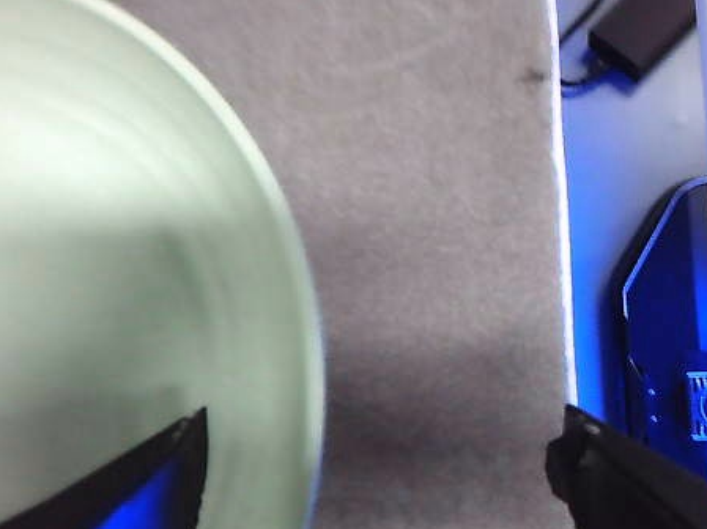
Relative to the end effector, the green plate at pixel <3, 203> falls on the left.
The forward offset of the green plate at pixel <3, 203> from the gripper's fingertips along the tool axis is 0.08m.
